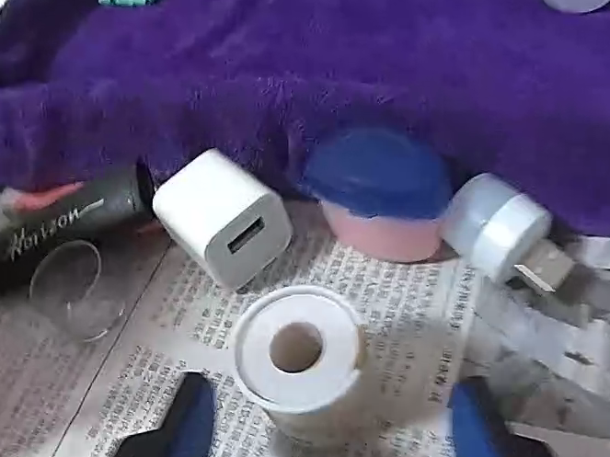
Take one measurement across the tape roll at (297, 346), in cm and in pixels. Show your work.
Actual span ≈ 2.8 cm
Edge pixels: (235, 367), (363, 362)
Span in pixels = √((363 - 235)² + (367 - 362)²) = 128 px
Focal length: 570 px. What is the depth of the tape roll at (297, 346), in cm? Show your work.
Depth = focal length × actual span / span in pixels = 570 × 2.8 / 128 = 12.5 cm
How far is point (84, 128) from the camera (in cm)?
17.9
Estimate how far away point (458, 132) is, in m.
0.140
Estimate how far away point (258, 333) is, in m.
0.122
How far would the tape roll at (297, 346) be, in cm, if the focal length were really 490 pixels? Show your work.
Depth = focal length × actual span / span in pixels = 490 × 2.8 / 128 = 10.7 cm
